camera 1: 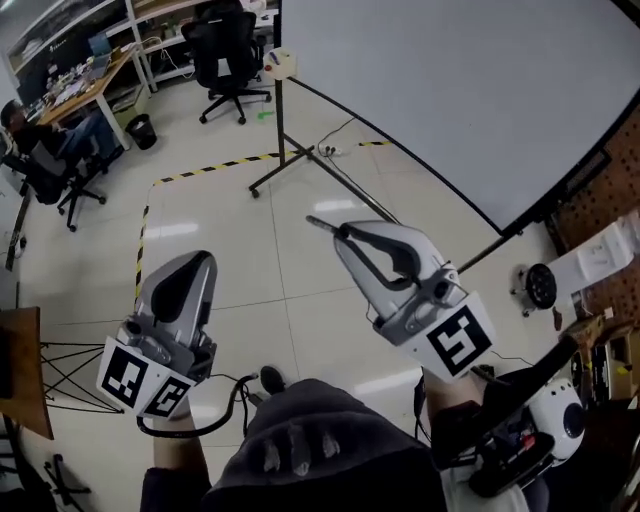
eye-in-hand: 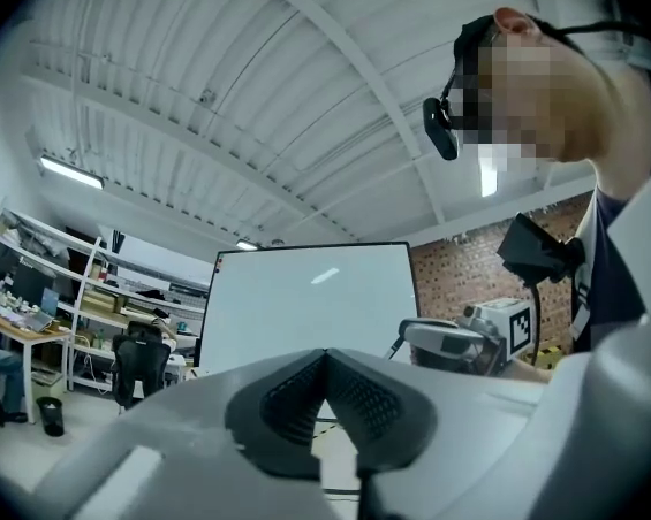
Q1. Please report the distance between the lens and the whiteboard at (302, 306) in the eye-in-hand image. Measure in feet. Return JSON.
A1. {"result_ft": 2.7}

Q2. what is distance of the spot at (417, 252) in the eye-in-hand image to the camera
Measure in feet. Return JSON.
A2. {"result_ft": 7.9}

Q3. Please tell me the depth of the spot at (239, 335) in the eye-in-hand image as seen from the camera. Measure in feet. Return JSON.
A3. {"result_ft": 2.7}

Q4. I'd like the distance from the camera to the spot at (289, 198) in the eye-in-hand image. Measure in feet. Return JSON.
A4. {"result_ft": 6.6}

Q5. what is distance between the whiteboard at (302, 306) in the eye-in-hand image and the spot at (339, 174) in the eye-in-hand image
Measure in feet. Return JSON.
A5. {"result_ft": 5.0}

